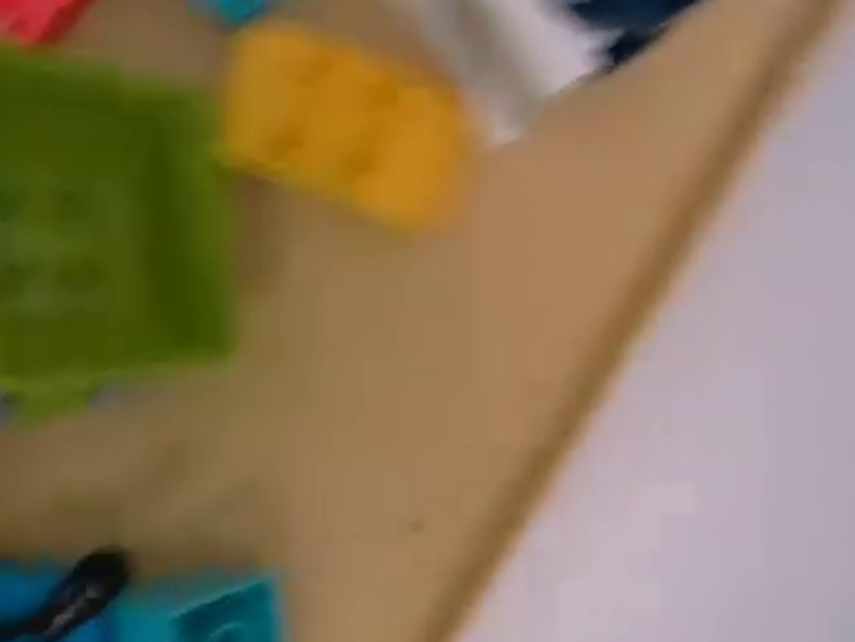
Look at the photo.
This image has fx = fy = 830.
(1) Does the orange-yellow brick measure less than 50 millimetres from side to side?
(A) Yes
(B) No
Solution: A
(2) Give me a length estimate for the orange-yellow brick.
(A) 62 millimetres
(B) 133 millimetres
(C) 28 millimetres
(D) 13 millimetres
Solution: A
(3) Compute the depth of the orange-yellow brick in camera coordinates.
(A) 190 millimetres
(B) 98 millimetres
Solution: A
(4) How far is the green open box from me, looking through this camera?
(A) 173 millimetres
(B) 37 millimetres
(C) 17 millimetres
(D) 80 millimetres
Solution: A
